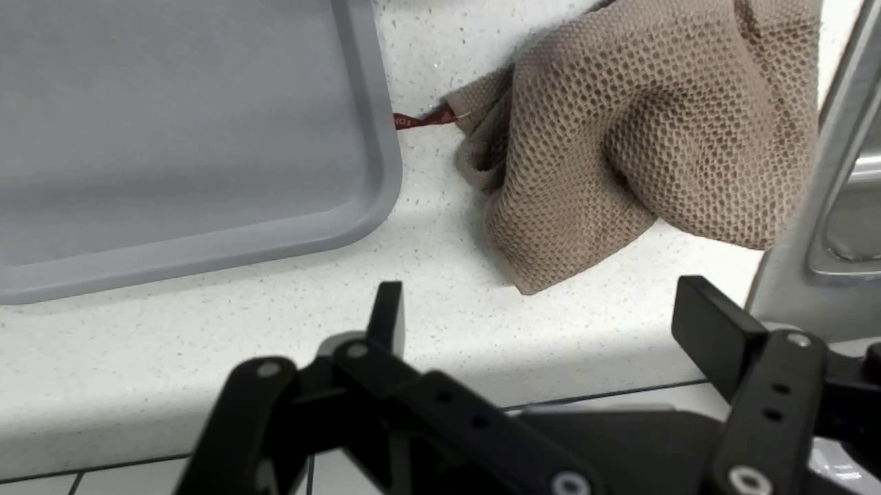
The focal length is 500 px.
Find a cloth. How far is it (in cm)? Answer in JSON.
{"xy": [585, 151], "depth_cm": 30.6}
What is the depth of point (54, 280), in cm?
31.9
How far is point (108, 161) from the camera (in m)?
0.291
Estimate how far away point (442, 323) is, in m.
0.405
